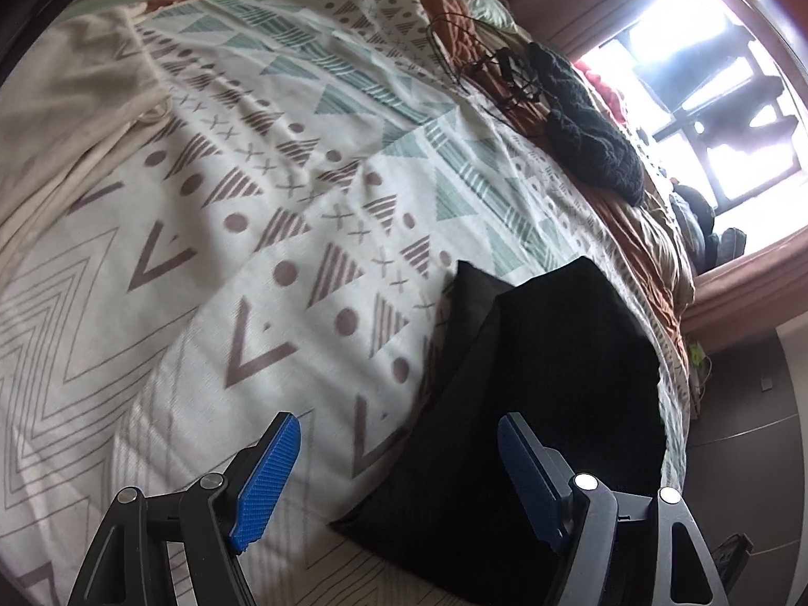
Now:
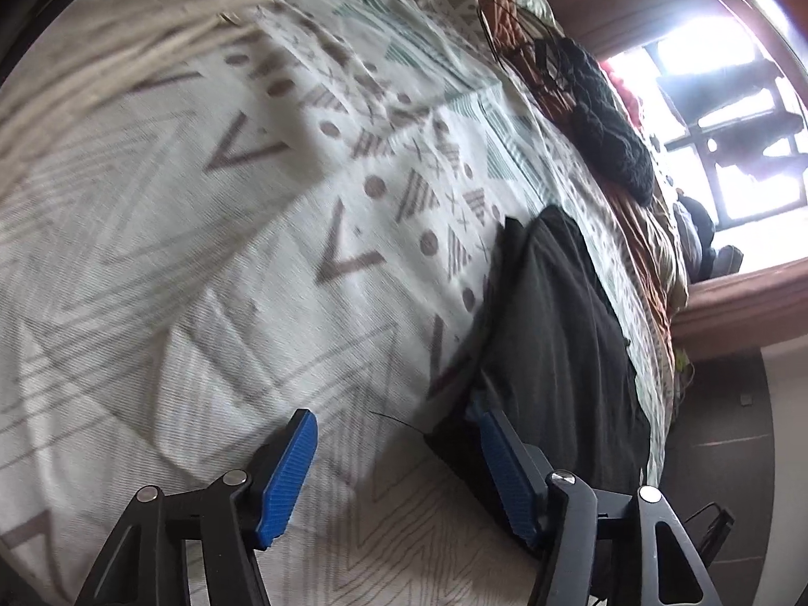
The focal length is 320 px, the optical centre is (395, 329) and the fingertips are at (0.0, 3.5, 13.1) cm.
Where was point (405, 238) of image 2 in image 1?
[317, 324]
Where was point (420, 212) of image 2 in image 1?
[335, 291]
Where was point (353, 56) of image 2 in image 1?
[277, 120]
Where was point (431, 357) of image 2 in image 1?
[354, 437]
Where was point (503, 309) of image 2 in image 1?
[457, 363]
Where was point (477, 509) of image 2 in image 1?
[416, 578]
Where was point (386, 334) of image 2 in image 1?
[303, 421]
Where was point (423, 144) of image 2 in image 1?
[346, 208]
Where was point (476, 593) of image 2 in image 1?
out of view
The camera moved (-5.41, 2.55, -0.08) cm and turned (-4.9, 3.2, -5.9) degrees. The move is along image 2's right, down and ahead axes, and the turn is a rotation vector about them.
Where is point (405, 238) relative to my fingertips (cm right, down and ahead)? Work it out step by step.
In image 1: (317, 324)
Lens distortion: small
With the camera's turn undone = (317, 324) rotated by (4.9, -3.2, 5.9) degrees = (300, 287)
Parallax in x = 300 - 405 = -105 px
Pixels from centre = 300 - 395 = -95 px
Depth = (focal length * move right - pixels from centre * move ahead) / parallax = (320 * (-5.41) - (-95) * (-0.08)) / (-105) = (-1731.2 - 7.6) / (-105) = -1738.8 / (-105) = 16.6 cm
Right of the camera = (x - centre x) * depth / focal length = (405 - 395) * 16.6 / 320 = 0.5 cm
Down from the camera = (y - centre y) * depth / focal length = (238 - 329) * 16.6 / 320 = -4.7 cm
From the fingertips = (right, down, depth) - fingertips = (0.5, -4.7, 16.6) - (0.0, 3.5, 13.1) = (0.5, -8.2, 3.5) cm
Between the fingers? no
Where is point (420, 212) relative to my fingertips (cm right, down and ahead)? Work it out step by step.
In image 1: (335, 291)
Lens distortion: small
With the camera's turn undone = (335, 291) rotated by (4.9, -3.2, 5.9) degrees = (321, 255)
Parallax in x = 321 - 420 = -99 px
Pixels from centre = 321 - 395 = -74 px
Depth = (focal length * move right - pixels from centre * move ahead) / parallax = (320 * (-5.41) - (-74) * (-0.08)) / (-99) = (-1731.2 - 5.92) / (-99) = -1737.12 / (-99) = 17.5 cm
Right of the camera ~ 1.4 cm
Down from the camera ~ -6.7 cm
From the fingertips = (right, down, depth) - fingertips = (1.4, -6.7, 17.5) - (0.0, 3.5, 13.1) = (1.4, -10.2, 4.4) cm
Between the fingers? no
